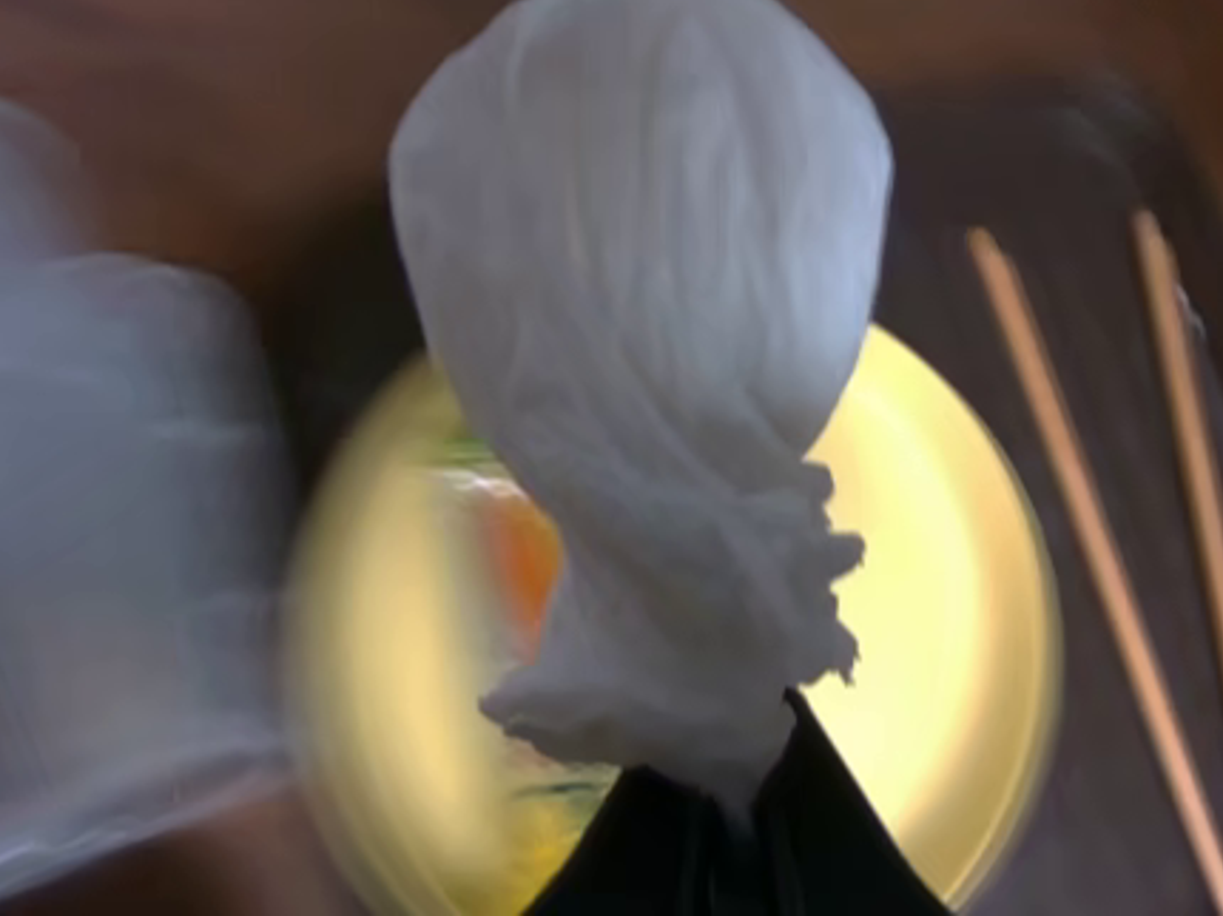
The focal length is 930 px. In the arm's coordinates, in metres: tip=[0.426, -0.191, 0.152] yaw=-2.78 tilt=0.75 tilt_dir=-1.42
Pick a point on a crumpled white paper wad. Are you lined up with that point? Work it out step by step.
Crumpled white paper wad: at (649, 320)
Going straight down, the gripper lands at: (601, 692)
Error right in the picture: about -0.010 m (measured parallel to the ground, though from here the point appears right of the landing spot)
Error up in the picture: about 0.038 m
Picture right, in the arm's axes = (cos(yaw), sin(yaw)) = (cos(-2.78), sin(-2.78)) = (-0.935, -0.354)
Picture up, in the arm's axes = (-sin(yaw), cos(yaw)) = (0.354, -0.935)
Move = error right * picture right + error up * picture up = -0.010 * (-0.935, -0.354) + 0.038 * (0.354, -0.935) = (0.023, -0.032) m
Goal = tip + move = (0.426, -0.191) + (0.023, -0.032) = (0.449, -0.223) m
Length of the move = sqrt(0.023^2 + (-0.032)^2) = 0.039 m
Lined up (within 0.02 m)? 0.039 >= 0.02, so no
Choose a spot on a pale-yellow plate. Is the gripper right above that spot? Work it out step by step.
Pale-yellow plate: at (959, 615)
Going straight down, the gripper lands at: (601, 692)
Error right in the picture: about 0.099 m
Error up in the picture: about 0.021 m
Picture right, in the arm's axes = (cos(yaw), sin(yaw)) = (cos(-2.78), sin(-2.78)) = (-0.935, -0.354)
Picture up, in the arm's axes = (-sin(yaw), cos(yaw)) = (0.354, -0.935)
Move = error right * picture right + error up * picture up = 0.099 * (-0.935, -0.354) + 0.021 * (0.354, -0.935) = (-0.085, -0.055) m
Goal = tip + move = (0.426, -0.191) + (-0.085, -0.055) = (0.341, -0.246) m
Length of the move = sqrt((-0.085)^2 + (-0.055)^2) = 0.101 m
Lined up (within 0.02 m)? 0.101 >= 0.02, so no
